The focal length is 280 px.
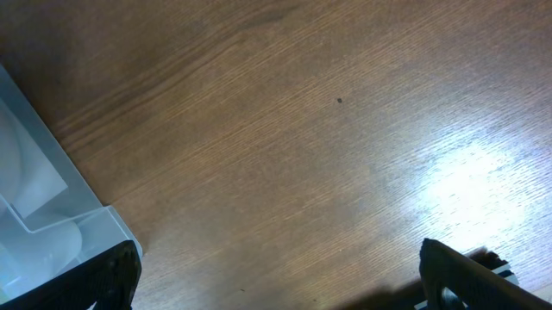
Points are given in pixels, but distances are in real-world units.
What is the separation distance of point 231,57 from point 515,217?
33.3 cm

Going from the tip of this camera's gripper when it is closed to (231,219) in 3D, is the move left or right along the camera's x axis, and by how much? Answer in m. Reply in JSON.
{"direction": "left", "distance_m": 0.045}

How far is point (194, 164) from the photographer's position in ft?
0.98

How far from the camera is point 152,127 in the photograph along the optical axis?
0.30 metres

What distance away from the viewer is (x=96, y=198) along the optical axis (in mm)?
310

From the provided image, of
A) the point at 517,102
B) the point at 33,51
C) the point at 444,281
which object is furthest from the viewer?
the point at 33,51

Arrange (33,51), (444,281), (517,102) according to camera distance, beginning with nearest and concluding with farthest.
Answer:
1. (444,281)
2. (517,102)
3. (33,51)

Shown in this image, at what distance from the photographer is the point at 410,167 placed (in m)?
0.28

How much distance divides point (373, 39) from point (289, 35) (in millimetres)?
81

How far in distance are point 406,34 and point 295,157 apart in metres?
0.16

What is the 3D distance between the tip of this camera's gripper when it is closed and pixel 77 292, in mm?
55

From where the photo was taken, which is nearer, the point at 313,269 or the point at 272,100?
the point at 272,100

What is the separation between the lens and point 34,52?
29.3 cm

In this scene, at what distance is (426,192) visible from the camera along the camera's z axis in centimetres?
28.7

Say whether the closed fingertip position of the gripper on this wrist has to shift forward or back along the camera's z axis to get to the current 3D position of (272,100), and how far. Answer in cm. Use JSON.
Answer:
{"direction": "forward", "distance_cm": 18.9}

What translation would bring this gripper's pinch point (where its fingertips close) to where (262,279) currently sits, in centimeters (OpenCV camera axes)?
(-1.2, 10.6, 21.9)

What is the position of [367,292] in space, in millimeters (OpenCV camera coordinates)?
(104, 153, 308)

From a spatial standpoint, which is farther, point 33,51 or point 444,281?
point 33,51

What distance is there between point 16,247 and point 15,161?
3.98 inches

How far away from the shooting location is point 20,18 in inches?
11.36

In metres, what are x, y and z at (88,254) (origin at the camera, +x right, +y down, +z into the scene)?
(-0.213, 0.115, 0.319)

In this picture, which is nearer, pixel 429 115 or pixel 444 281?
pixel 444 281

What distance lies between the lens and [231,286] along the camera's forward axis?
0.32 meters

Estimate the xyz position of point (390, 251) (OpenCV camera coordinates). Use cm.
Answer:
(12.5, 10.5, 29.9)

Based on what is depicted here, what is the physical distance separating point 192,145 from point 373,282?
0.810 feet

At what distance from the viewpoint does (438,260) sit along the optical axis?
84mm

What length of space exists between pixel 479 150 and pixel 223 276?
0.30 m
